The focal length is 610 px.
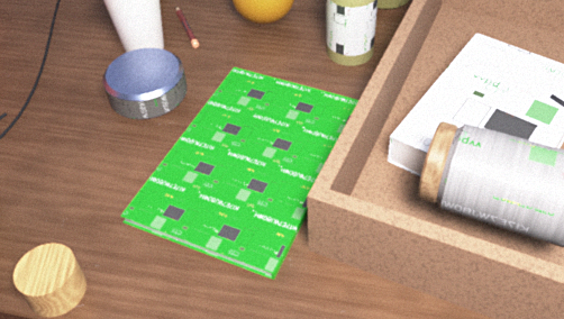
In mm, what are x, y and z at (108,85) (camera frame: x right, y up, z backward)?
(-179, 76, -634)

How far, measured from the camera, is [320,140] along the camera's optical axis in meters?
0.602

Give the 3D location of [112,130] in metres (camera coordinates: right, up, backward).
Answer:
(-0.175, 0.030, -0.639)

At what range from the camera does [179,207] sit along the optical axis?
0.557m

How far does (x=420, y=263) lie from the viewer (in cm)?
47.4

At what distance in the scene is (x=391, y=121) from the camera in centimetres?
62.5

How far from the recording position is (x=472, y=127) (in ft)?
1.570

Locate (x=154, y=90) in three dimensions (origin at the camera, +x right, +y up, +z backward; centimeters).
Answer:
(-13.0, 7.1, -62.5)

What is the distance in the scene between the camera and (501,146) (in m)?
0.459

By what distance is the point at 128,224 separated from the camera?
55.9 cm

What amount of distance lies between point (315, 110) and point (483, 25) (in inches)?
9.95

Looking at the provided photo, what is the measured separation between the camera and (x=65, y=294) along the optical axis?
1.614 ft

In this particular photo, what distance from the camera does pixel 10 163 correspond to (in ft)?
2.018
